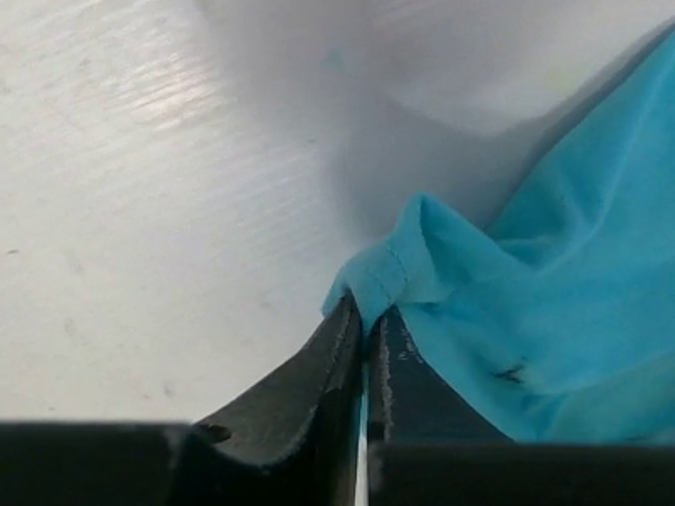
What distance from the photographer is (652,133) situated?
0.168 metres

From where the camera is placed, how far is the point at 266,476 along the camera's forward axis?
45 millimetres

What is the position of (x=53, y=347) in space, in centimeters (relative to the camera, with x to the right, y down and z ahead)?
(-8.5, 2.8, 20.7)

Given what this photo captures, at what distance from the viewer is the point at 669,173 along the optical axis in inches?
6.95

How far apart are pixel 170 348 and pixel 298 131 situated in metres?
0.087

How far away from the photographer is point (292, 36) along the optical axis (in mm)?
149

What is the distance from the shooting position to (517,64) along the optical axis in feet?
0.520

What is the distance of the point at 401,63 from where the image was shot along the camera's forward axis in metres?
0.156

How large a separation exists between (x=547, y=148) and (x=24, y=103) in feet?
0.428

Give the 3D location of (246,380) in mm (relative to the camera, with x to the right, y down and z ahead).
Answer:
(-30, 43, 227)

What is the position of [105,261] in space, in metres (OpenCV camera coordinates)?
(-0.063, 0.002, 0.187)

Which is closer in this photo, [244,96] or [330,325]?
[330,325]

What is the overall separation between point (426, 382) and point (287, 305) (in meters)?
0.113

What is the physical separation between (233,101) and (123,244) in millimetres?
53

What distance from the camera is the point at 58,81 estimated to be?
5.97 inches

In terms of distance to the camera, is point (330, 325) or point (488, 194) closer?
point (330, 325)

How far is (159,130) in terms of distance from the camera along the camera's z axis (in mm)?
162

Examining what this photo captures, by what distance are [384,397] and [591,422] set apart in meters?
0.189

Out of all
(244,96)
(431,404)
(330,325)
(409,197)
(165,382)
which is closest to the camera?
(431,404)

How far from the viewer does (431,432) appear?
3.04 inches

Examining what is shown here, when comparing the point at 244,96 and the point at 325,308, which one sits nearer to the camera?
the point at 244,96

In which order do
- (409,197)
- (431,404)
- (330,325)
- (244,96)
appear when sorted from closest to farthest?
(431,404)
(330,325)
(244,96)
(409,197)

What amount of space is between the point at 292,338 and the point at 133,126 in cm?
8.6
